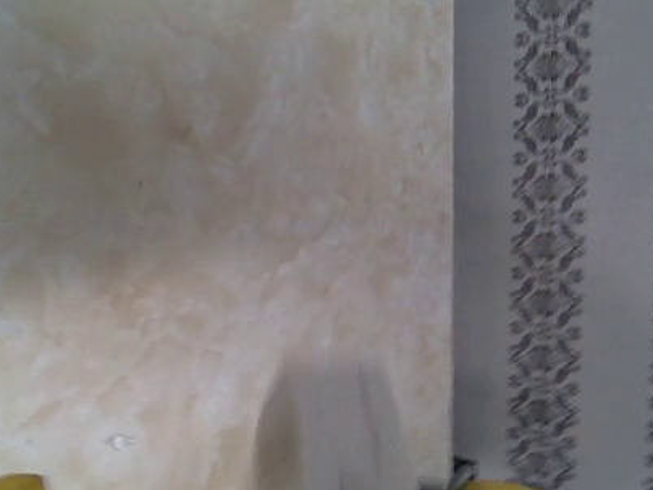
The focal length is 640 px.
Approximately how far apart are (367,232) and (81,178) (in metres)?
0.267

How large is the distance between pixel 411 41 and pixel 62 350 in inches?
16.00

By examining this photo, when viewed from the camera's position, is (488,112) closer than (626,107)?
No

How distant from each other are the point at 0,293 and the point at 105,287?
0.051m

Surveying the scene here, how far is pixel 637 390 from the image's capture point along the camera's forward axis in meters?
0.652

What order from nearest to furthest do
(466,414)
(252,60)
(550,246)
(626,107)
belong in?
(252,60) → (626,107) → (550,246) → (466,414)

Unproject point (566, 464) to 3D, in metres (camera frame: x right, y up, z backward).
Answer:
(0.251, -0.232, -0.691)

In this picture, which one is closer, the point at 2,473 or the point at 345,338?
the point at 2,473

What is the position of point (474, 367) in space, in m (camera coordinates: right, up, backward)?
(0.163, -0.138, -0.729)

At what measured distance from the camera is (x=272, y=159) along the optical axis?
15.01 inches

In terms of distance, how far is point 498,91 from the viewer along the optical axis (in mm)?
692

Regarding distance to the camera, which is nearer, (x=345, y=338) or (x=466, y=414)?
(x=345, y=338)

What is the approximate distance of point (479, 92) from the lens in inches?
27.59

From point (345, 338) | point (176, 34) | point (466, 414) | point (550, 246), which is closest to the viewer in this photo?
point (176, 34)

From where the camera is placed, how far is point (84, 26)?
0.859ft

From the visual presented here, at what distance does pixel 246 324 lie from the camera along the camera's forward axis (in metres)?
0.365

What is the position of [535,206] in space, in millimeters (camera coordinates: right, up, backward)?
(212, 39, -685)

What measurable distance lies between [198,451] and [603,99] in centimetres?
52.0

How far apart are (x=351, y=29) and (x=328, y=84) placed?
0.173 ft

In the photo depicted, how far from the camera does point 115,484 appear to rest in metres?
0.281

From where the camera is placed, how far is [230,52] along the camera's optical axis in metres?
0.345

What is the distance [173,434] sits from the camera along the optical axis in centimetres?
31.4

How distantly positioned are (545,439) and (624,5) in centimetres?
43.4
